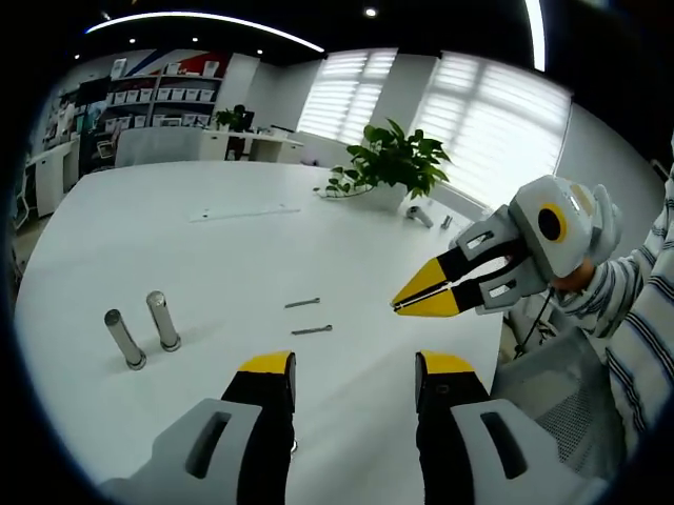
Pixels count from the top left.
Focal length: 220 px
What depth does the camera see point (494, 107) at in centimeters? About 166.5 cm.
how far is point (194, 315) from point (412, 440) in real life
[centimeters] About 27.6 cm.
How much distance separates the camera from point (333, 162) in centimeters? About 325.0 cm.
From the camera, how far is point (390, 428) in centimeters? About 17.3 cm.
what is distance of point (194, 315) to the camera
[centimeters] About 20.7 cm.
Is point (197, 128) nearer than 30 cm to the camera or not? (yes/no) No.
Is point (412, 440) more in the foreground than point (338, 103)? (yes/no) Yes.
